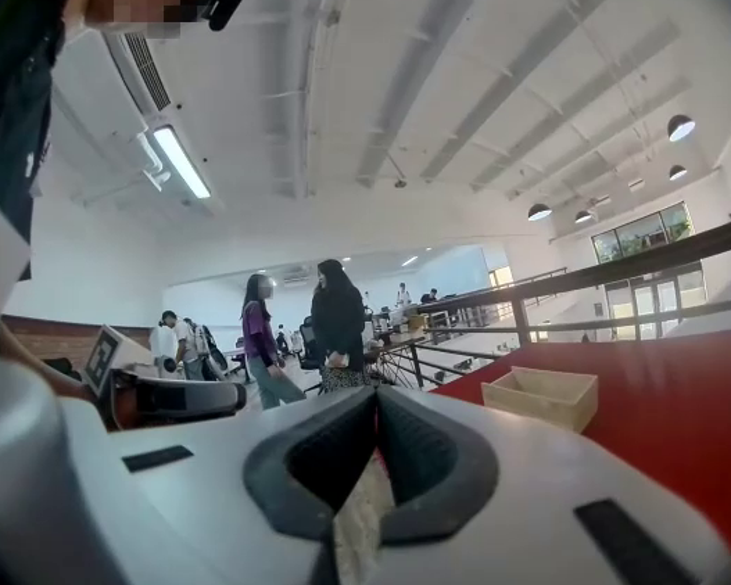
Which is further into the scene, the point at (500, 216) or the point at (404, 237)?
the point at (500, 216)
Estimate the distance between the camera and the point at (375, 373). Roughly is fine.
3.3m
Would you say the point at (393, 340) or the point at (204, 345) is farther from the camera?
the point at (204, 345)
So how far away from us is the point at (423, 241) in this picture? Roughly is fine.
4.5m
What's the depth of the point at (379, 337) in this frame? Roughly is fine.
2.1m
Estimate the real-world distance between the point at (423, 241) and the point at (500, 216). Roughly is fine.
2.8m
